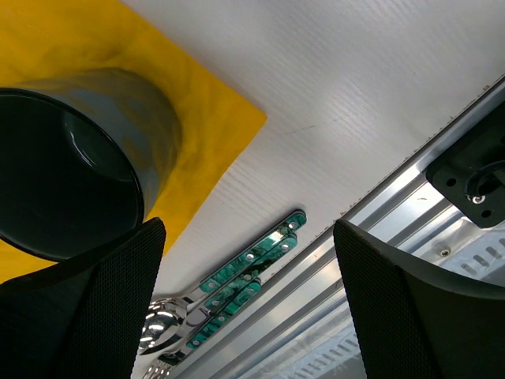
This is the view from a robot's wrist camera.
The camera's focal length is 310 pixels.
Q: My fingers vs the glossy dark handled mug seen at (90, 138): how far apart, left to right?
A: Maybe 0.11 meters to the left.
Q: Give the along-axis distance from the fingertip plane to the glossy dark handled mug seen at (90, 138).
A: Close to 0.08 meters.
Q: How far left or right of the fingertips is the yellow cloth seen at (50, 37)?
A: Best guess: 0.12 meters to the left.
